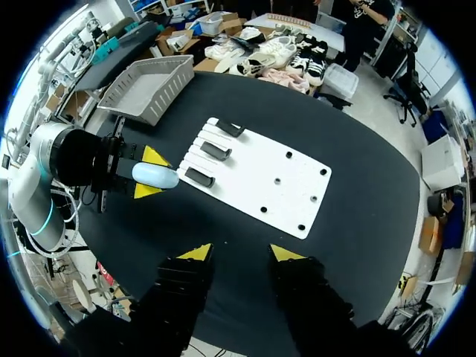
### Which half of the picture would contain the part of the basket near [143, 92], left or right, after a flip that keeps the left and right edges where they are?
Left.

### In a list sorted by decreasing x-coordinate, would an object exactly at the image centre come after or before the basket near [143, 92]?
Before.

